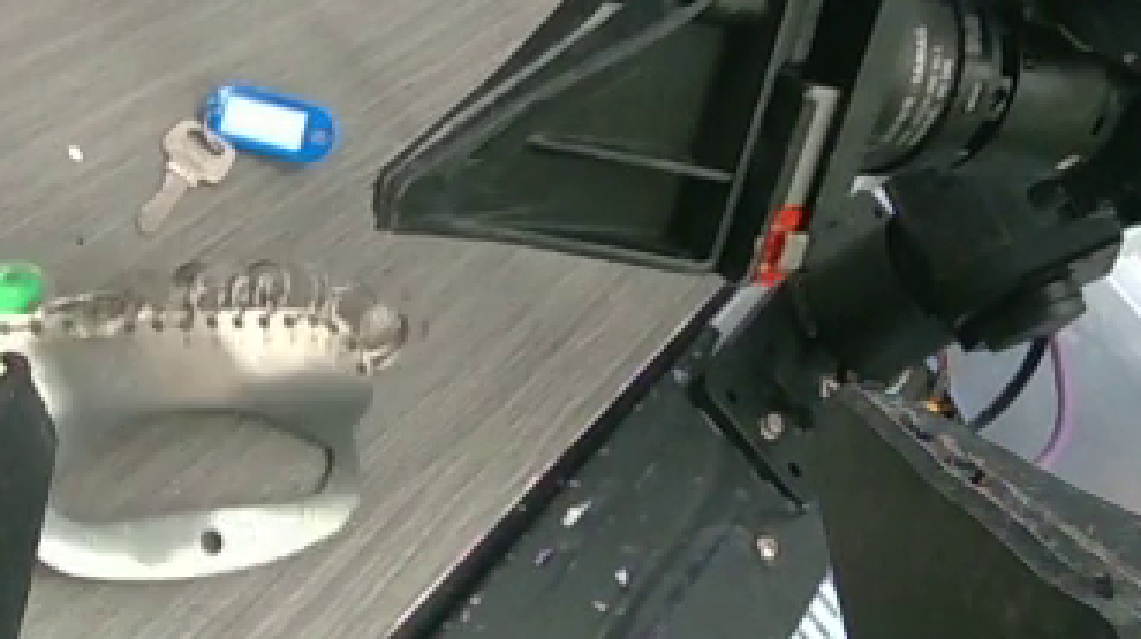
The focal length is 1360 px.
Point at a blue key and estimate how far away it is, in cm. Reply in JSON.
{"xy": [274, 126], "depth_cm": 49.3}
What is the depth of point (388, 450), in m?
0.47
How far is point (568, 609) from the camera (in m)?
0.47
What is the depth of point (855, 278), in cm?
57.9
